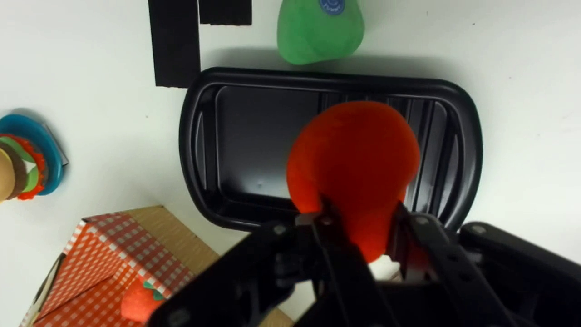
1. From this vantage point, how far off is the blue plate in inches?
Estimated at 14.7 inches.
